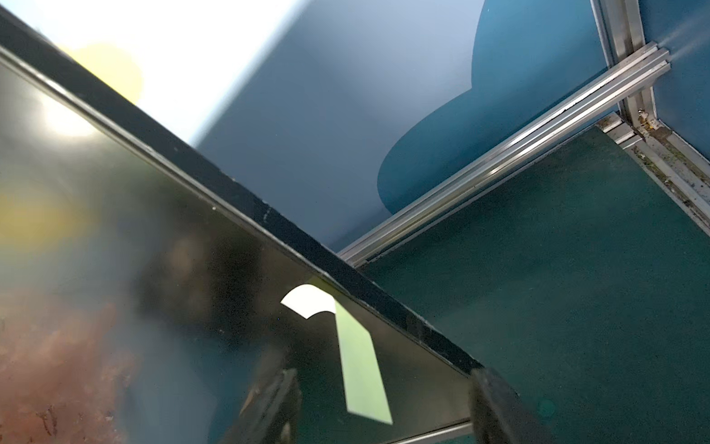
Prompt: Which of the spot at pixel x=508, y=12 or the spot at pixel x=543, y=119 is the shorter distance from the camera?
Response: spot at pixel x=508, y=12

Prompt: Determine whether the spot at pixel x=362, y=291 is positioned at a distance of less than 13 inches from the camera.
Response: yes

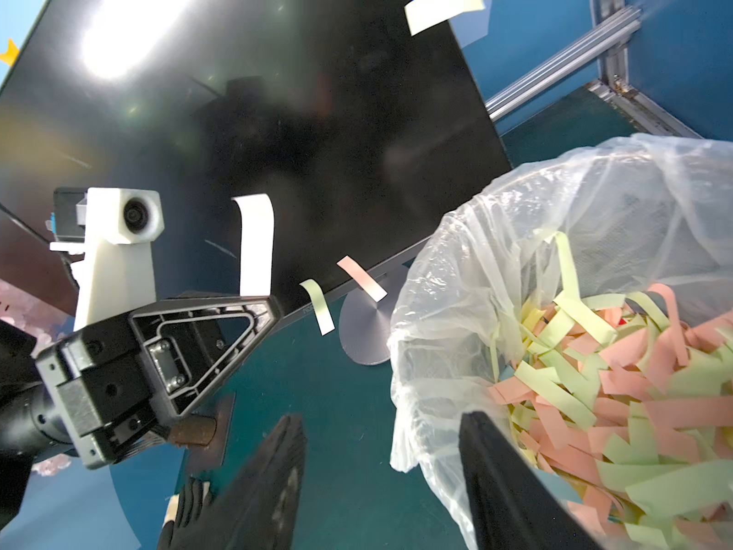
Prompt: Which of the spot at pixel x=379, y=417 or the spot at pixel x=645, y=146 is the shorter distance from the camera?
Response: spot at pixel x=645, y=146

Prompt: Determine whether the spot at pixel x=549, y=106 is positioned at a distance of less than 60 inches from the camera.
Response: yes

